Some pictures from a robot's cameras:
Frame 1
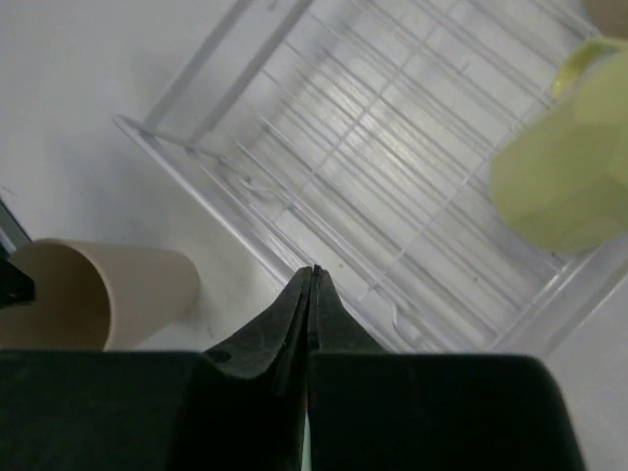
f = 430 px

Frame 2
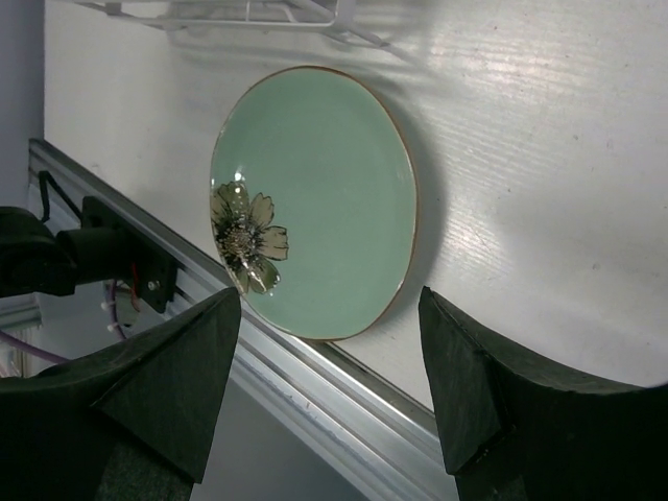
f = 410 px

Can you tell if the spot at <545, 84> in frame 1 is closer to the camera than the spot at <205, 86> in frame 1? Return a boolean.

true

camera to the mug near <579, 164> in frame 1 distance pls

6.8 in

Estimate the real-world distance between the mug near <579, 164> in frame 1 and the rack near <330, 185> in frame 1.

7.8 in

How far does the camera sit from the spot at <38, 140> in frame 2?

24.5 in

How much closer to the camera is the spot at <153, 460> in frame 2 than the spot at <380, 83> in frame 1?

9.9 in

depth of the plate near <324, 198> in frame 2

11.9 in

